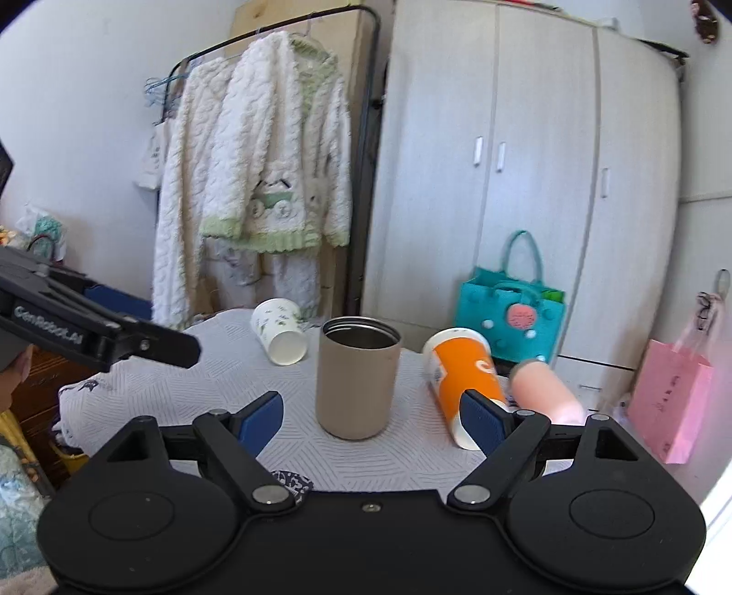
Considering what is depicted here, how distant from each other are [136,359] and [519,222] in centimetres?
101.3

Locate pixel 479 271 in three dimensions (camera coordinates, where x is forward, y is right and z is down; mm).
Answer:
(949, 319, -140)

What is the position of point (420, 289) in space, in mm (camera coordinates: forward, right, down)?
(1093, 166, -97)

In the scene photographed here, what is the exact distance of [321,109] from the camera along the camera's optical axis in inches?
34.16

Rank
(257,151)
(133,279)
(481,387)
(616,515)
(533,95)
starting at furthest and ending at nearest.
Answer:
(133,279)
(533,95)
(257,151)
(481,387)
(616,515)

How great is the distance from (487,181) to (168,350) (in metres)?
1.01

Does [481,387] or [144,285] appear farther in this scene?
[144,285]

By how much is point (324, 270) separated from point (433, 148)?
60.0 cm

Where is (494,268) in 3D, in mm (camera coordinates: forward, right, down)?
(1004, 389, -157)

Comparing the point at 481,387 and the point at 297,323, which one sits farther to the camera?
the point at 297,323

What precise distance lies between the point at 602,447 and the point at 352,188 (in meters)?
1.12

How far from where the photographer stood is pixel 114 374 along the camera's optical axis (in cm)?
33.0

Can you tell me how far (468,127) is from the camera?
896 mm

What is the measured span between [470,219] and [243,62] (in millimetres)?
791

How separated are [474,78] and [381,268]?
0.71 metres

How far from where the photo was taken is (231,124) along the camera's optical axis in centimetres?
66.4

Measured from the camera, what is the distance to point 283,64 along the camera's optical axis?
2.229ft

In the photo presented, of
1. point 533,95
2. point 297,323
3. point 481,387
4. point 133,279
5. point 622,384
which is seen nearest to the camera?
point 481,387

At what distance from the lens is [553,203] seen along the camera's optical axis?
2.916 feet

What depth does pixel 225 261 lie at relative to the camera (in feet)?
4.43

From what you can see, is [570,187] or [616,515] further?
[570,187]

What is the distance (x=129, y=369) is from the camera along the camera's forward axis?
0.35 meters

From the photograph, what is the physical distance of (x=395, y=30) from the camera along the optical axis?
0.83 meters
